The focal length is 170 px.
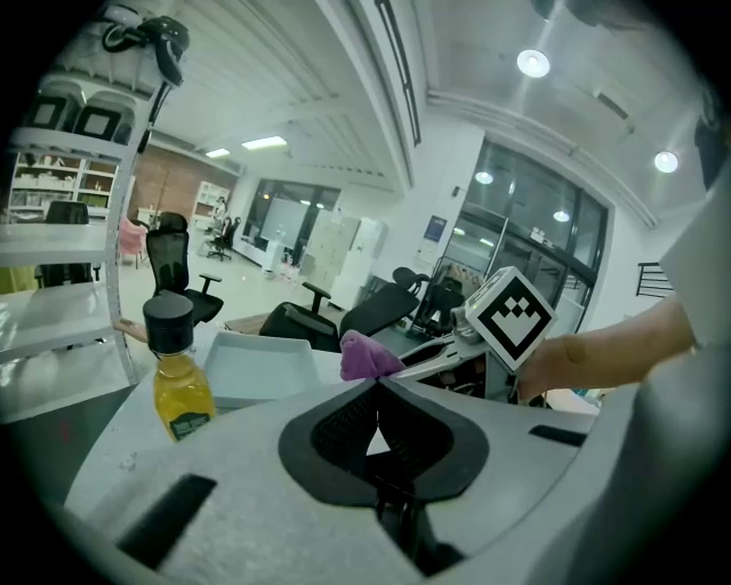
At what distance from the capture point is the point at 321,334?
0.764 meters

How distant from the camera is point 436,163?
2.781 meters

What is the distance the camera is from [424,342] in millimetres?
2856

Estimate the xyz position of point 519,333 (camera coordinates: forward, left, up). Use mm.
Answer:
(118, -123, -33)

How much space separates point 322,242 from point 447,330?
103.44 inches

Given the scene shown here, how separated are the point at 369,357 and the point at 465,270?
3.141 m

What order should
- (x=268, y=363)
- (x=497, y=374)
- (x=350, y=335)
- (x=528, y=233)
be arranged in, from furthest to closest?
1. (x=528, y=233)
2. (x=268, y=363)
3. (x=350, y=335)
4. (x=497, y=374)

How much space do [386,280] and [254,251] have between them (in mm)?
3795

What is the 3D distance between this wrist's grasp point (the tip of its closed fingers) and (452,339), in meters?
0.134

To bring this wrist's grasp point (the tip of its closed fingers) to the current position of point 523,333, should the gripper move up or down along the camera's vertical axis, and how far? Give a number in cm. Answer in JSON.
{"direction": "up", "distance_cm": 2.0}

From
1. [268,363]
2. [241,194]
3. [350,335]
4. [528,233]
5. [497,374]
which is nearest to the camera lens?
[497,374]

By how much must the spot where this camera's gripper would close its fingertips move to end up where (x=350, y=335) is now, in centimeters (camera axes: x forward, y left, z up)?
(9.3, 3.5, 0.3)

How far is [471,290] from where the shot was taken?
296.0 cm

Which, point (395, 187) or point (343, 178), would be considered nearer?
point (395, 187)

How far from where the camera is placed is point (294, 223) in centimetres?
396.8

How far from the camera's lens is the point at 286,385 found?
0.897ft

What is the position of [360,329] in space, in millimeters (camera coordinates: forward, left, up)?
(1019, 76, -217)

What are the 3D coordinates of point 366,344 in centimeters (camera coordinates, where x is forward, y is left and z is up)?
(19.1, 0.8, -5.8)

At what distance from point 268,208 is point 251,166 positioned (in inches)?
61.29

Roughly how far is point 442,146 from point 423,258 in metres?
2.390

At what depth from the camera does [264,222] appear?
419.1 cm

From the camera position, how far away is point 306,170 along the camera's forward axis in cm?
356.7

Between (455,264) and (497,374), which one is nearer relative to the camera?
(497,374)

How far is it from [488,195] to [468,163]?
736 mm

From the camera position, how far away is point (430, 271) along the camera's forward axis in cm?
298.6

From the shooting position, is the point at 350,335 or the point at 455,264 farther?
the point at 455,264

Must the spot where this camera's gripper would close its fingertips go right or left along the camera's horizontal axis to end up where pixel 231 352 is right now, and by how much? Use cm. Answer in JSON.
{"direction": "left", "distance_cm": 28.9}
